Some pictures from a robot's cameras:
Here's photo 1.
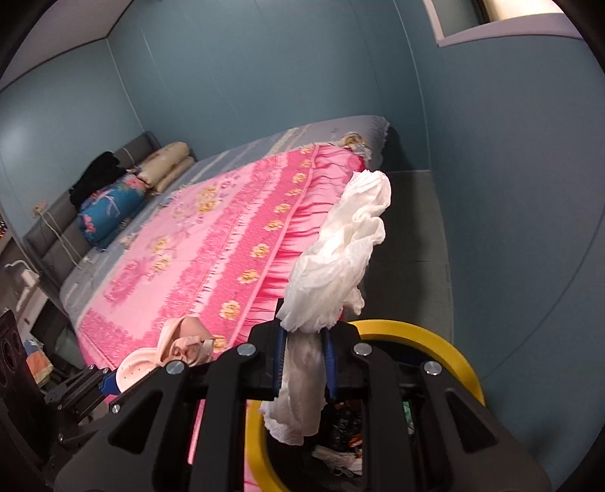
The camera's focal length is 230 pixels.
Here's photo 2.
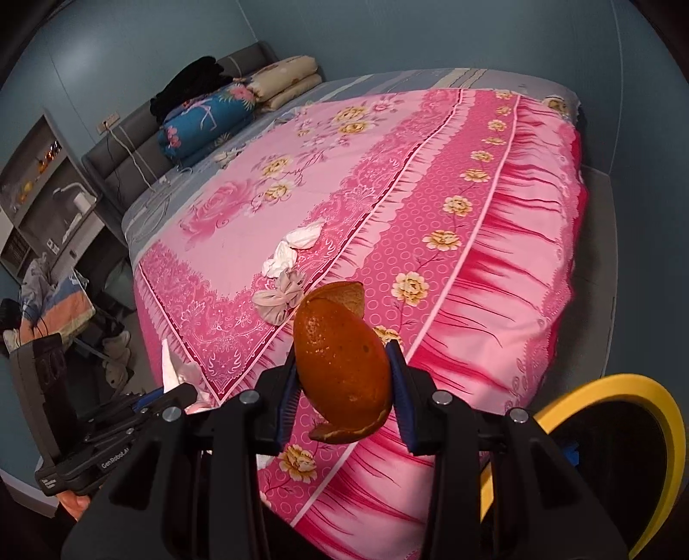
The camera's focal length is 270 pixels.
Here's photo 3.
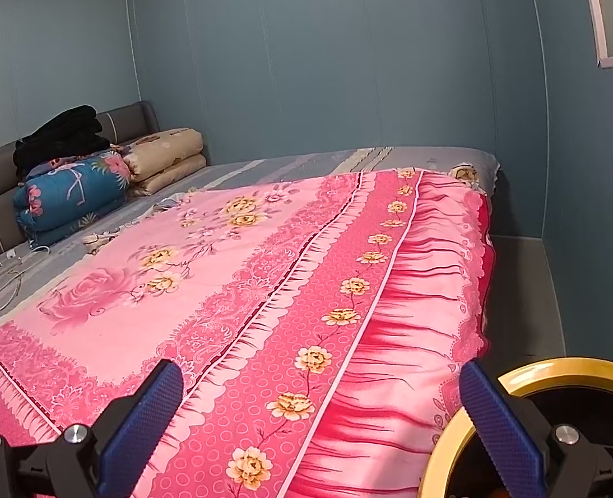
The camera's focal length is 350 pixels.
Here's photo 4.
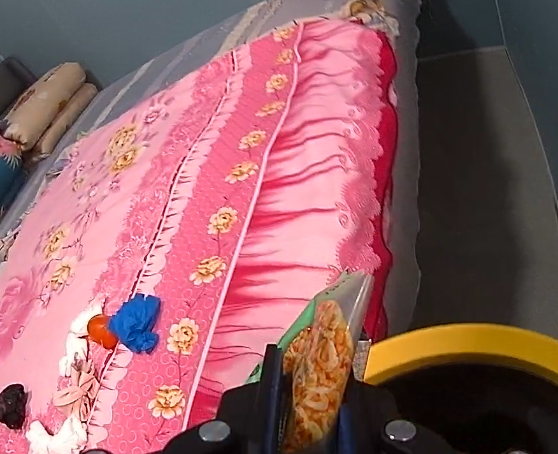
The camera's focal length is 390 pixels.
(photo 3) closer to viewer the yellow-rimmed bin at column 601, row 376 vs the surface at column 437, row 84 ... The yellow-rimmed bin at column 601, row 376.
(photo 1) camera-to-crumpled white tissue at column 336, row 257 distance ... 0.082 m.
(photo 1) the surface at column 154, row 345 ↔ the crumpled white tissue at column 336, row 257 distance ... 0.580 m.
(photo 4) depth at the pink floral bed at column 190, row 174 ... 0.669 m.
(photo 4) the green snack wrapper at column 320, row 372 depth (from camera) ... 0.100 m.
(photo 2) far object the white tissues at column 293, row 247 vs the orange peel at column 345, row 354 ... The white tissues.
